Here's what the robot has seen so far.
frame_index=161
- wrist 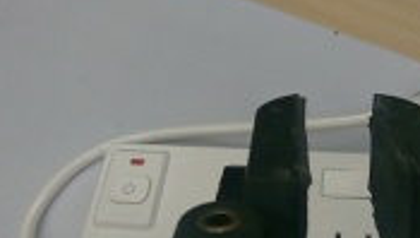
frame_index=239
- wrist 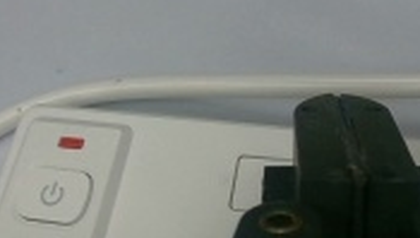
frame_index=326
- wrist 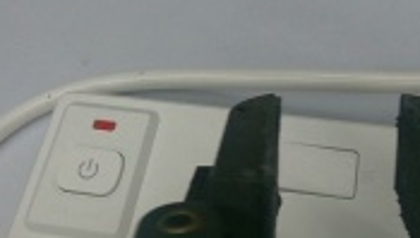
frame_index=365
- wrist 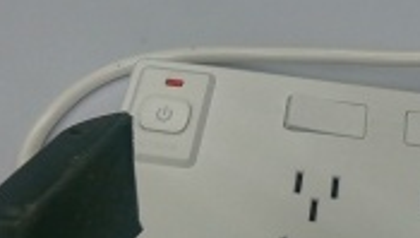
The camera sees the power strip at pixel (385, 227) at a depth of 16.8 cm.
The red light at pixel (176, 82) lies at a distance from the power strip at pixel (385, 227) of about 9.3 cm.
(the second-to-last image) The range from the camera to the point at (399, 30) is 18.4 cm.
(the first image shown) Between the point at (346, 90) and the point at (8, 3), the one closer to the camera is the point at (346, 90).
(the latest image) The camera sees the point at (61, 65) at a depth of 24.5 cm.
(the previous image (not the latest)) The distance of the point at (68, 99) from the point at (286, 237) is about 7.8 cm.
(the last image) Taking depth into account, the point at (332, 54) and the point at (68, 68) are 11.8 cm apart.
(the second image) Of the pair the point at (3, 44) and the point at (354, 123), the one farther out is the point at (3, 44).
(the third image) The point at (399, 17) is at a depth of 18.6 cm.
